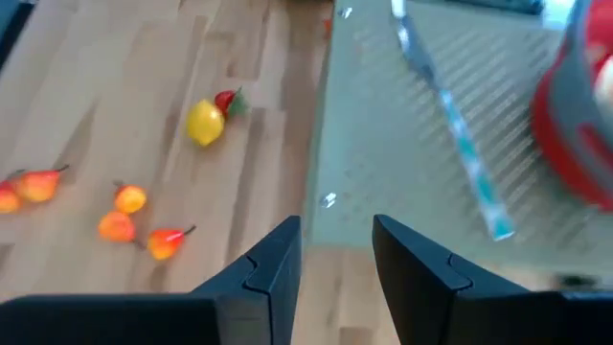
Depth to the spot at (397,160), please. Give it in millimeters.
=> 228 mm
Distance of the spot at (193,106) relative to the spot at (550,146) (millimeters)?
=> 345 mm
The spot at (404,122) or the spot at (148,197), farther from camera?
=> the spot at (148,197)
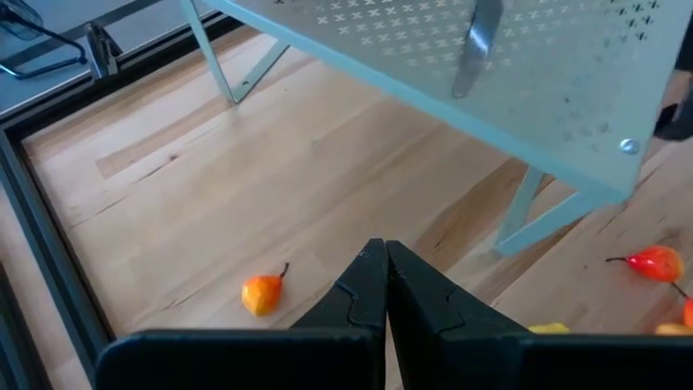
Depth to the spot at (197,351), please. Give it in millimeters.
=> 35 mm
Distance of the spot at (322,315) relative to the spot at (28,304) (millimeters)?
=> 364 mm
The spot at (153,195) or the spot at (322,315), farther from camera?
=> the spot at (153,195)
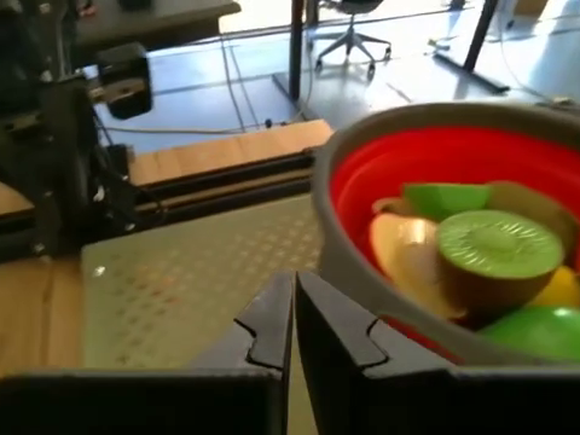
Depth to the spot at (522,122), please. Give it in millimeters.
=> 266 mm
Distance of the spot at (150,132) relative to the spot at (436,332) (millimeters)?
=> 2380 mm
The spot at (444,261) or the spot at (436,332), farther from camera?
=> the spot at (444,261)
